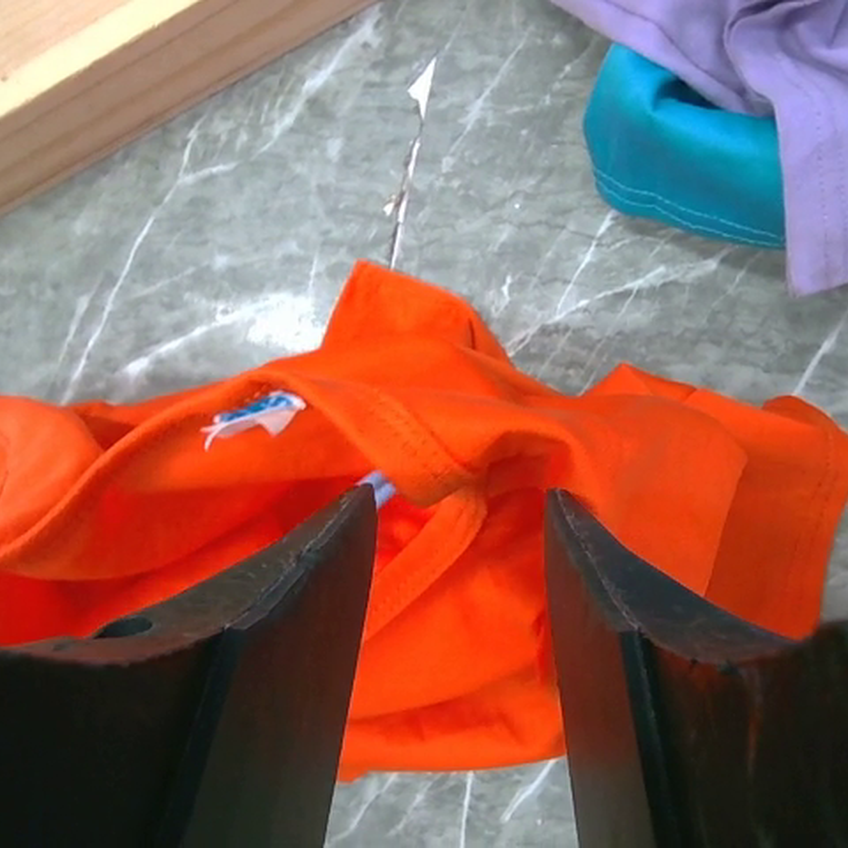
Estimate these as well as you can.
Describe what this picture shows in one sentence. Two dark gripper fingers are positioned over a crumpled orange garment on a grey marbled surface, with purple and teal fabric at the upper right and a wooden edge at the upper left.
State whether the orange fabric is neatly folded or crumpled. The orange fabric is crumpled.
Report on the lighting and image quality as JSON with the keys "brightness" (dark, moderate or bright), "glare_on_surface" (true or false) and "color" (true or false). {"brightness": "bright", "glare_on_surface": true, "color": true}
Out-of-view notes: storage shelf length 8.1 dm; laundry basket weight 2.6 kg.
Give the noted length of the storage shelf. The storage shelf is noted as 8.1 dm long.
